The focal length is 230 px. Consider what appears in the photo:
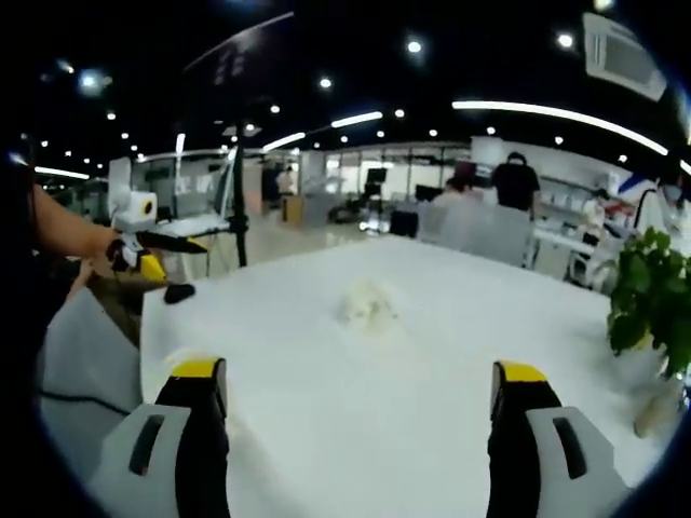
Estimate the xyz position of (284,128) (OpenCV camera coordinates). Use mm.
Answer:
(-1832, -3423, 4921)

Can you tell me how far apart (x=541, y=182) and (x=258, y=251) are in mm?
5609

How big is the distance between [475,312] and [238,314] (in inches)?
21.38

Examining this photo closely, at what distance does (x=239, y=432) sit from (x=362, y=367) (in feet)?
0.68

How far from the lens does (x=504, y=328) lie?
1.367 feet

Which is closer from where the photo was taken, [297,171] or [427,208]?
[427,208]

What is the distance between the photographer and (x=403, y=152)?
5.33 m

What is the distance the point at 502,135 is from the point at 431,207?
3.66m

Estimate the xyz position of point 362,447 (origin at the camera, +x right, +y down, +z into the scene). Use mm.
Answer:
(7, 205, 194)

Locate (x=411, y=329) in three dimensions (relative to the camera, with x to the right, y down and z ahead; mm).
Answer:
(110, 132, 430)

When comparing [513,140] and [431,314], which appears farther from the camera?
[513,140]

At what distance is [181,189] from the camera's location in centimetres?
452.3

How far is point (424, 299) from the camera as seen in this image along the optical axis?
0.56m

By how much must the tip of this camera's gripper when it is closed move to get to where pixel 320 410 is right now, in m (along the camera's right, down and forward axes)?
(-0.057, 0.131, 0.116)

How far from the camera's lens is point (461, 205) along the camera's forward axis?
1040 mm

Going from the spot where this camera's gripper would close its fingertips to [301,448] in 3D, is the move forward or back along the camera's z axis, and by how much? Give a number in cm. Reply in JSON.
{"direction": "forward", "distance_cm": 5.9}

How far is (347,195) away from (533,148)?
4735 mm

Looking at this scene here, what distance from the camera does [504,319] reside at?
45.2cm

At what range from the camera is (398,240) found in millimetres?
1186

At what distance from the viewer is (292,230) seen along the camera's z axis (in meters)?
5.16

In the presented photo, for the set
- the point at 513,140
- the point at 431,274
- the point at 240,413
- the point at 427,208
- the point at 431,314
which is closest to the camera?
the point at 240,413

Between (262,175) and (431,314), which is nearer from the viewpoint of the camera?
(431,314)

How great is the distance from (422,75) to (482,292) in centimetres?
334.3

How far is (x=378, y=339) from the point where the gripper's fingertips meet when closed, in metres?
0.28

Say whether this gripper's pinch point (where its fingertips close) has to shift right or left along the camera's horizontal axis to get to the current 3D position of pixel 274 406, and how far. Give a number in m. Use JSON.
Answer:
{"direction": "left", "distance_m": 0.116}

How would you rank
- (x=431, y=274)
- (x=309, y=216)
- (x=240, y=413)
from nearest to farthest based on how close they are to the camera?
(x=240, y=413) < (x=431, y=274) < (x=309, y=216)

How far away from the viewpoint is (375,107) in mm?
3781
